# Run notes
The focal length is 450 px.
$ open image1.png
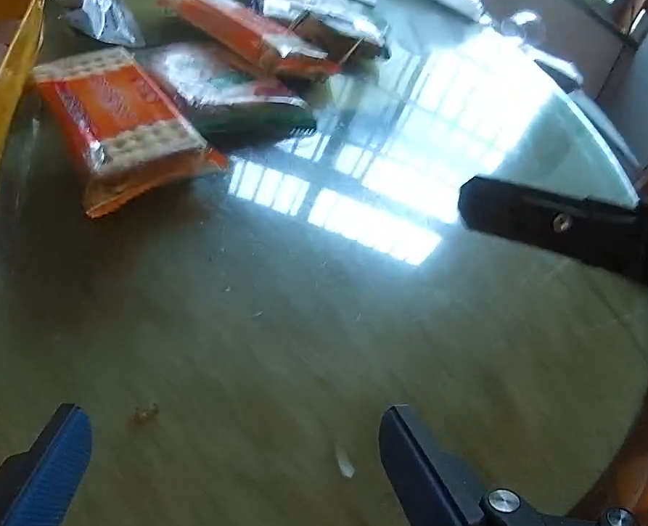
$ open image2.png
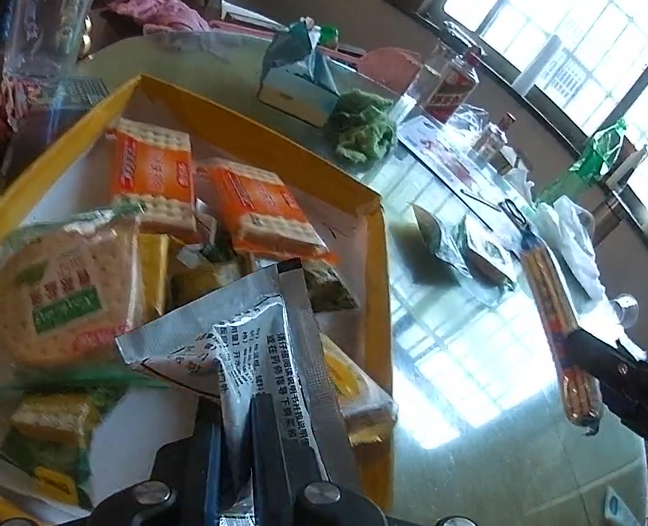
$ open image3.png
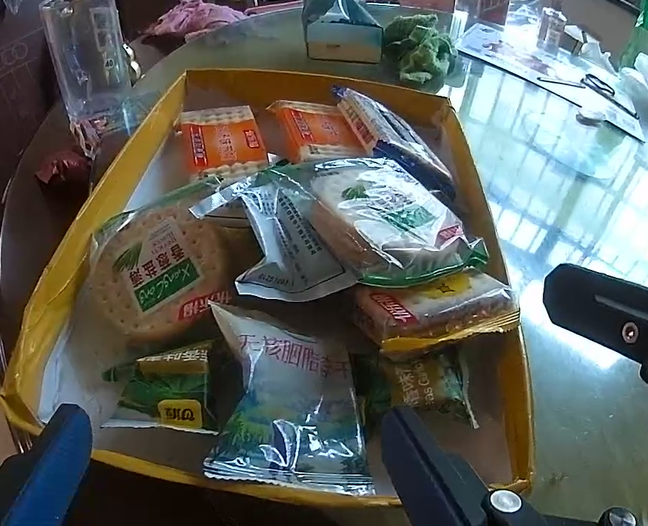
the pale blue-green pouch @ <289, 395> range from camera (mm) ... 162
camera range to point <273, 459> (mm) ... 145
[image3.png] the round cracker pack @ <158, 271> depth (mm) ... 201
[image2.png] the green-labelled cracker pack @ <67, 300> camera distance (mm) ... 168
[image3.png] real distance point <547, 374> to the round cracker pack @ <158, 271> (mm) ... 246
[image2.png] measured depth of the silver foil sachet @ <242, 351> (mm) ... 123
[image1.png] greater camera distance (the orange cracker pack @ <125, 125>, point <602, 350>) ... point <602, 350>
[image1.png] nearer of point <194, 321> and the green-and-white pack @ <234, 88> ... point <194, 321>
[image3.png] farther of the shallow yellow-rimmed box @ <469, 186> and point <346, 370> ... shallow yellow-rimmed box @ <469, 186>
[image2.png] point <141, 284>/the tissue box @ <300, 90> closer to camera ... point <141, 284>
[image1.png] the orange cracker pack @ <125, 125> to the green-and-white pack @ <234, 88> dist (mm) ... 70
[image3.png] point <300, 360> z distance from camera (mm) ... 174
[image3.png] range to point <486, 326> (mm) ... 186
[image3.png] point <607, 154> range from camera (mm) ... 439
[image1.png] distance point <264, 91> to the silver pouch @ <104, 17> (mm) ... 146
